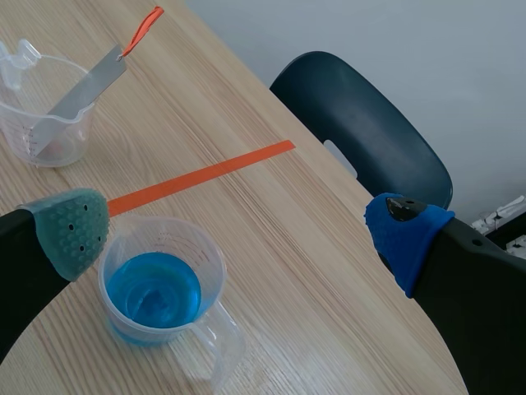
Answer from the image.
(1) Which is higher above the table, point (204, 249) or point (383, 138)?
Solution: Point (204, 249) is higher.
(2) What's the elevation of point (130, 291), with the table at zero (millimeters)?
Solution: It's 17 millimetres up.
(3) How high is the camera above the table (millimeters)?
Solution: It's 319 millimetres up.
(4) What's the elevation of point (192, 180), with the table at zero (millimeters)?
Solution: Its height is 0 millimetres.
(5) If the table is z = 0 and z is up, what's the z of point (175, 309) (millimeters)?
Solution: Its height is 17 millimetres.
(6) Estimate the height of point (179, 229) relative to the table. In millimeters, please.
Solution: It's 78 millimetres up.
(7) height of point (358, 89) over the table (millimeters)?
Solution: It's 58 millimetres up.
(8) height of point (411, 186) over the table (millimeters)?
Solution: It's 19 millimetres up.
